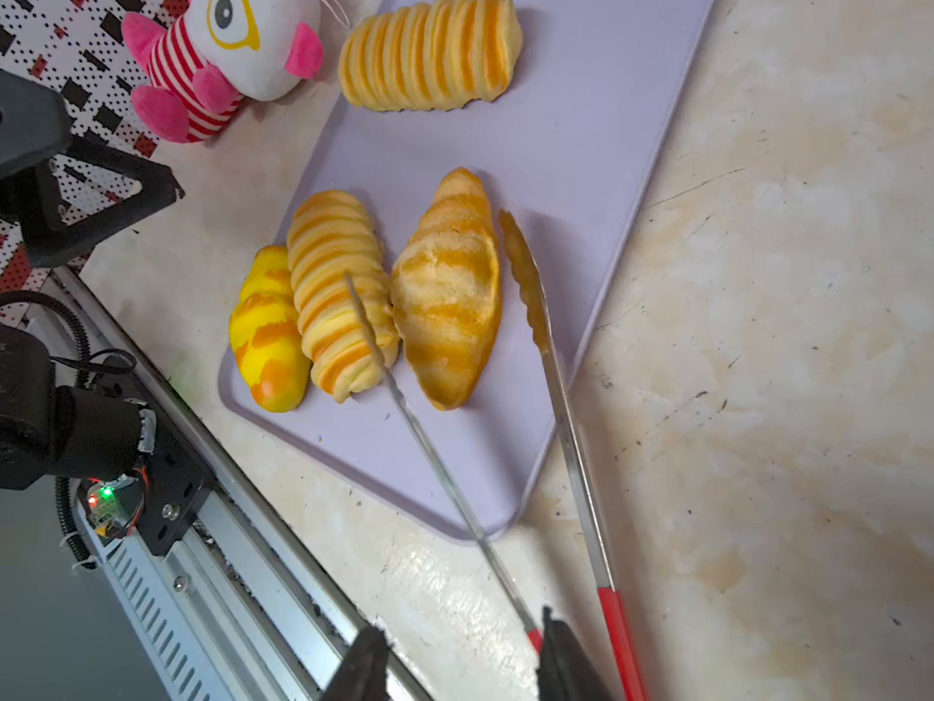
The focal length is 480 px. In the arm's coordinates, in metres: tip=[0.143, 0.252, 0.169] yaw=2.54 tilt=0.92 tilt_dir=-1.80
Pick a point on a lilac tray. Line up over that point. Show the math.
Lilac tray: pixel (559, 146)
Spot straight below the gripper: (599, 617)
Offset right in the picture ≈ 0.007 m, after correcting for the viewing angle (in raw pixels, the point is left of the landing spot)
Offset up in the picture ≈ 0.256 m
Picture right, in the arm's axes = (cos(yaw), sin(yaw)) = (cos(2.54), sin(2.54)) = (-0.824, 0.566)
Picture up, in the arm's axes = (-sin(yaw), cos(yaw)) = (-0.566, -0.824)
Move = offset right * picture right + offset up * picture up = 0.007 * (-0.824, 0.566) + 0.256 * (-0.566, -0.824) = (-0.151, -0.207) m
Goal = tip + move = (0.143, 0.252) + (-0.151, -0.207) = (-0.008, 0.045) m
Distance to move = sqrt((-0.151)^2 + (-0.207)^2) = 0.256 m
Lined up before the move (within 0.02 m)? 0.256 >= 0.02, so no
